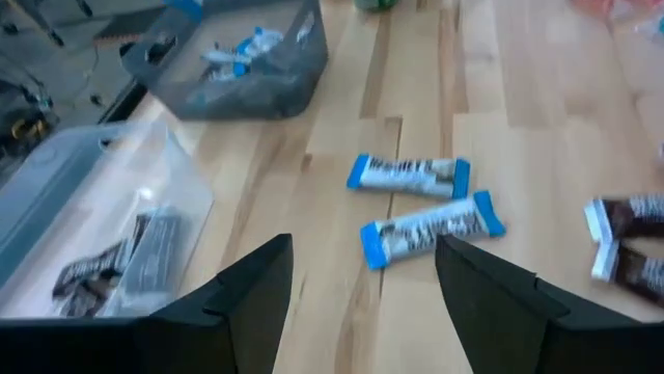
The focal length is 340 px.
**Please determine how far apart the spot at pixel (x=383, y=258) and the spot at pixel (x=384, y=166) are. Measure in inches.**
3

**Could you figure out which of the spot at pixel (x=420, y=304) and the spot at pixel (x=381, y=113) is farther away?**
spot at pixel (x=381, y=113)

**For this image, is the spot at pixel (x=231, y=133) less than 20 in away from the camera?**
Yes

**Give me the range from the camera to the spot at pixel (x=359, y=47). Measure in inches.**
16

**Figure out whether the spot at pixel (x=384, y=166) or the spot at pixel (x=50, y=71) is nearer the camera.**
spot at pixel (x=384, y=166)

